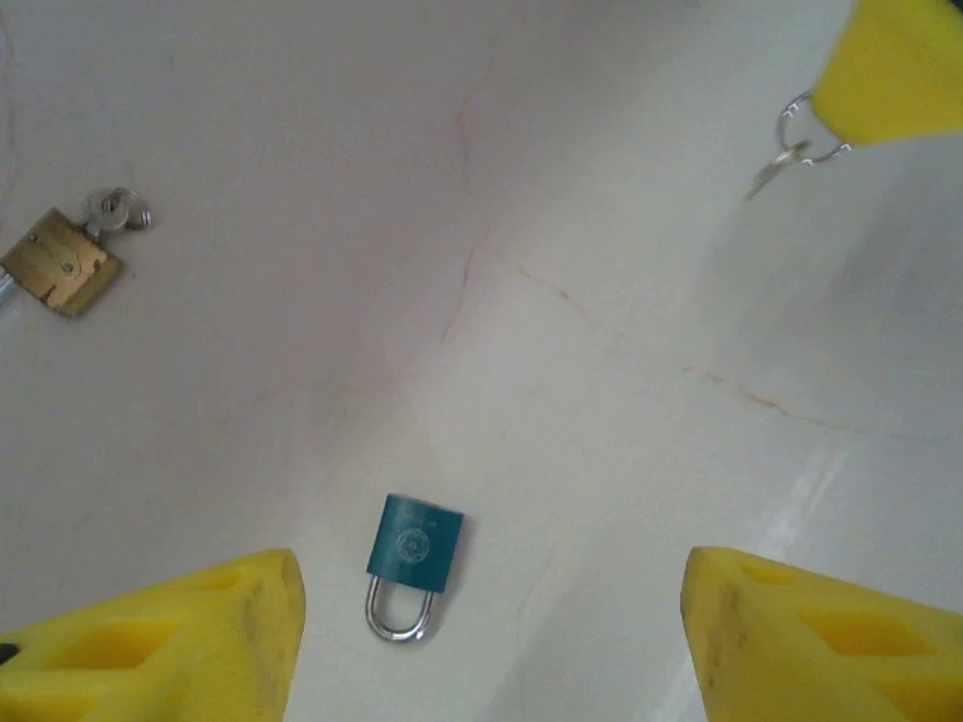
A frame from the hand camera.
Question: After rotating the frame by 180°, which direction from the small silver key at pixel (x=790, y=157), right or left, would you look to find the small brass padlock at pixel (x=57, y=262)?
Answer: right

Question: Cropping in from just one edge, from which edge, bottom or top, would the teal padlock at pixel (x=416, y=540) survive longer than the small silver key at pixel (x=790, y=157)?
Answer: top

